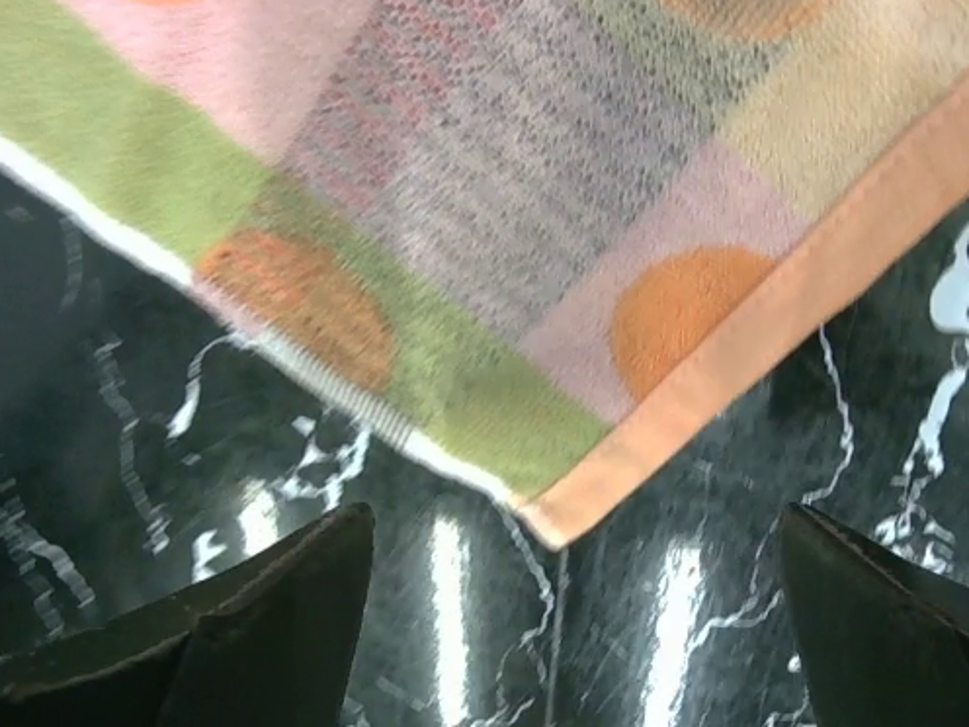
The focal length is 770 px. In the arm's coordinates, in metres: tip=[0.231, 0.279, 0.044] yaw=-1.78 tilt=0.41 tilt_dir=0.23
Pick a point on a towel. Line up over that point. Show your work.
Towel: at (524, 200)
Spot straight below the gripper: (599, 445)
Gap right in the image ~ -0.015 m
Gap up in the image ~ 0.055 m
Image right, in the arm's axes = (cos(yaw), sin(yaw)) = (cos(-1.78), sin(-1.78)) = (-0.208, -0.978)
Image up, in the arm's axes = (-sin(yaw), cos(yaw)) = (0.978, -0.208)
Move = gap right * image right + gap up * image up = -0.015 * (-0.208, -0.978) + 0.055 * (0.978, -0.208) = (0.057, 0.003) m
New position = tip + move = (0.231, 0.279) + (0.057, 0.003) = (0.288, 0.282) m
Length of the move = sqrt(0.057**2 + 0.003**2) = 0.057 m
Lined up before the move (within 0.02 m)? 0.057 >= 0.02, so no
